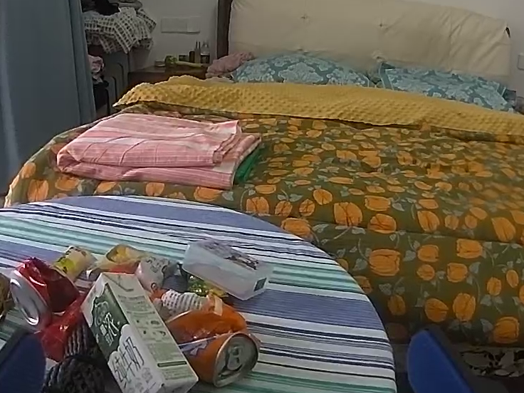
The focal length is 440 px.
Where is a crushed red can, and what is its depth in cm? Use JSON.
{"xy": [40, 292], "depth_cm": 37.2}
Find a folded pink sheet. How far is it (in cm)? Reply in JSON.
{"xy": [154, 150], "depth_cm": 78.8}
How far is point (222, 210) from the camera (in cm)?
71.8
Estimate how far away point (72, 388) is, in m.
0.31
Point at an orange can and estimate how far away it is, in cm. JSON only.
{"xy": [225, 353], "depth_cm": 34.8}
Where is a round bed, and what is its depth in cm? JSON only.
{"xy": [438, 207], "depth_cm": 70.4}
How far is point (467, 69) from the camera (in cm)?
211.8
